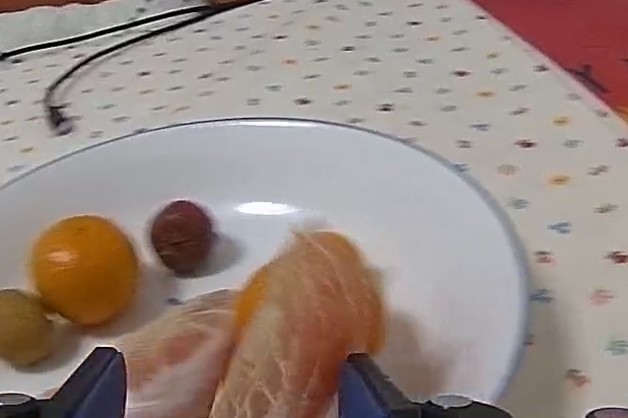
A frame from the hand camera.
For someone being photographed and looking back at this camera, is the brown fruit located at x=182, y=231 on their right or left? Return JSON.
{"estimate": "right"}
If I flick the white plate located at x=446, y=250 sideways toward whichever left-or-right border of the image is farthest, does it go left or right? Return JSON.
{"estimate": "left"}
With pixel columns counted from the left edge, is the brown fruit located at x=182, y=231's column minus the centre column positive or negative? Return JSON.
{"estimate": "negative"}
